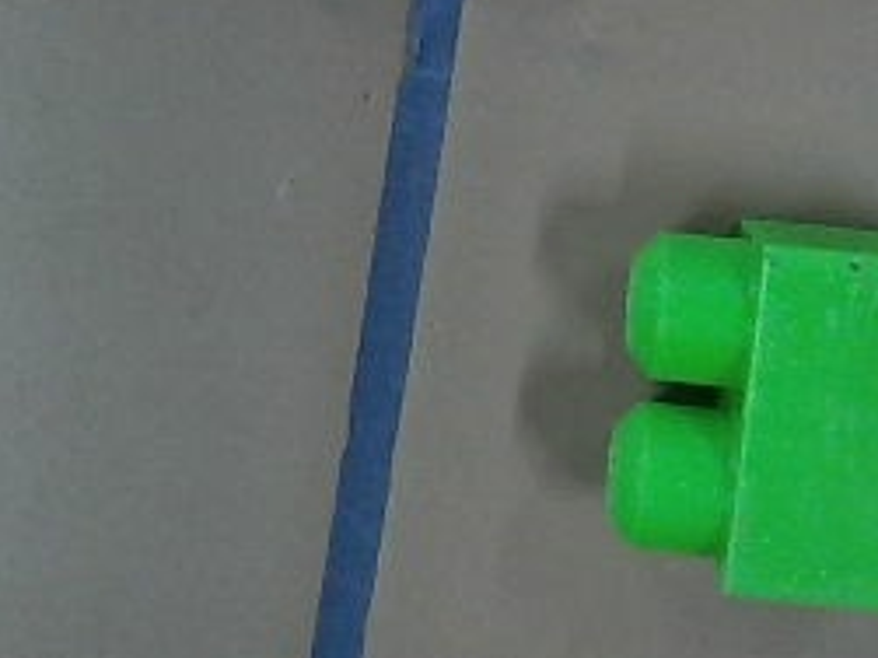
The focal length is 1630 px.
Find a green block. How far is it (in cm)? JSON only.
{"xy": [809, 474], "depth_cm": 28.0}
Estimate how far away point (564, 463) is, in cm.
31.8
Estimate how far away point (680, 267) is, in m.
0.288
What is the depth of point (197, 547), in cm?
32.4
